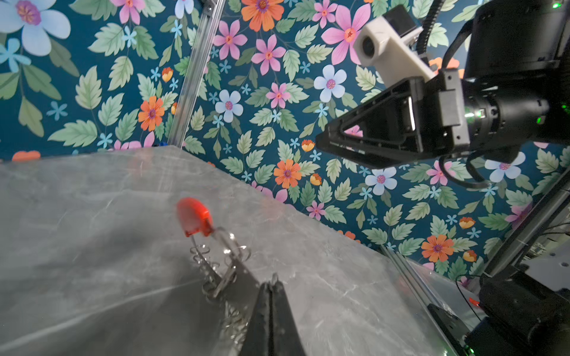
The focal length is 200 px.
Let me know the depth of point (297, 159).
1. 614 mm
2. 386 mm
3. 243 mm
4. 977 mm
1
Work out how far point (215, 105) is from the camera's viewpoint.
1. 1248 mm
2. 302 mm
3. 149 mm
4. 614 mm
4
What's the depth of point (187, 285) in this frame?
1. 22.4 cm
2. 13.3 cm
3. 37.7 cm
1
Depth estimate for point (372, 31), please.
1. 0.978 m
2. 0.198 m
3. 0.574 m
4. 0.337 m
2
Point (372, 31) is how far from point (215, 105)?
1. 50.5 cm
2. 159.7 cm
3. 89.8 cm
1
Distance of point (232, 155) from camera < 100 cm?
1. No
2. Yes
2
